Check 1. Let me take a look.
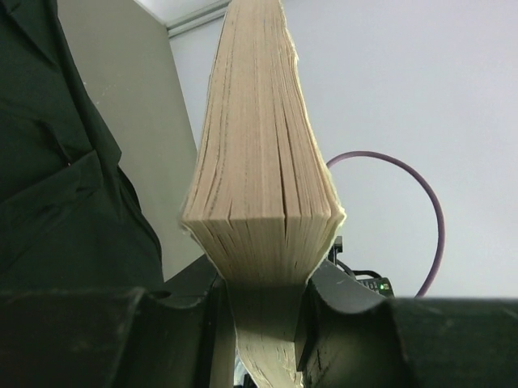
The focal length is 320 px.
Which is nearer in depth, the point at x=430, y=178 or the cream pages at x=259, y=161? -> cream pages at x=259, y=161
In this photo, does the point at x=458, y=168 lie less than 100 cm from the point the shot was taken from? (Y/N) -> Y
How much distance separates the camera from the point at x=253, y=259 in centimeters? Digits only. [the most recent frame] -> 8.1
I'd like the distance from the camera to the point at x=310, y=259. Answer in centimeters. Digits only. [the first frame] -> 8.1
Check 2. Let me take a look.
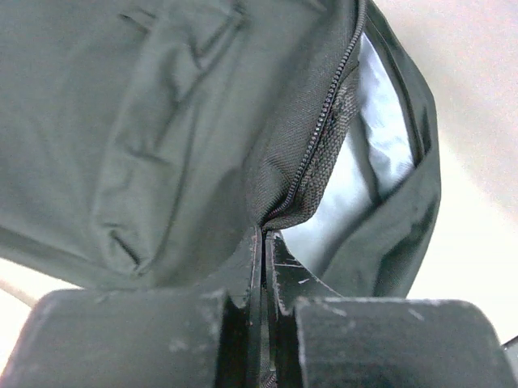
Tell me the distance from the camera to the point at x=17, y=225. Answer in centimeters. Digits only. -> 30.9
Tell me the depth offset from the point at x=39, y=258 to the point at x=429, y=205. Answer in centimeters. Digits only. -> -7.3
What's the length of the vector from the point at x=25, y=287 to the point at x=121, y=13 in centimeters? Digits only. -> 29.7
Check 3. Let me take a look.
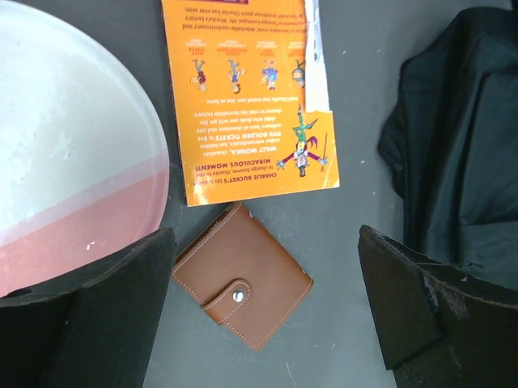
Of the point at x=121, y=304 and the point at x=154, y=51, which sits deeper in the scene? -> point at x=154, y=51
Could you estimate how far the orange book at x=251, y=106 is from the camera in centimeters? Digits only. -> 25.1
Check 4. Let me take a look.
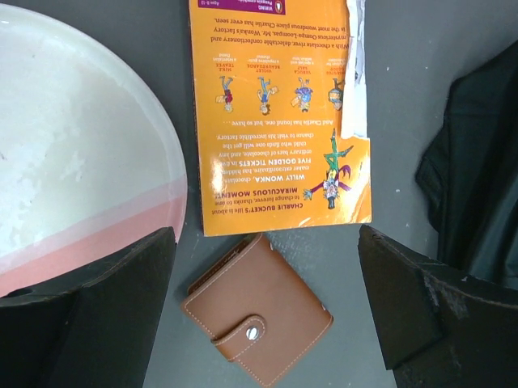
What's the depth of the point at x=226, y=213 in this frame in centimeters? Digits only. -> 22.3
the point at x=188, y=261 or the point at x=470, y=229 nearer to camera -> point at x=188, y=261
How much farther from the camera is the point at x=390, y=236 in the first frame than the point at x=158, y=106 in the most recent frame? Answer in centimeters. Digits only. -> 51.7
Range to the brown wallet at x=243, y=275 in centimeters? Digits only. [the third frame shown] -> 25.6
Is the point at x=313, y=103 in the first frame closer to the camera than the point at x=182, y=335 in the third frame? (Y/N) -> N
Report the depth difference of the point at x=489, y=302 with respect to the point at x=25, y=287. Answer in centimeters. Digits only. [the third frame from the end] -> -8.5
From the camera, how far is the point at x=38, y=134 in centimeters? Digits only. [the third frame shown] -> 20.6
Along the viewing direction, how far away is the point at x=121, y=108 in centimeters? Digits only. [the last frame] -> 19.9
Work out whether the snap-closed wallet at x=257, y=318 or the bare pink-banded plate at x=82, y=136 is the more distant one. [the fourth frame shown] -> snap-closed wallet
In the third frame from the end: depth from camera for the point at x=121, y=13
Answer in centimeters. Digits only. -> 28.6
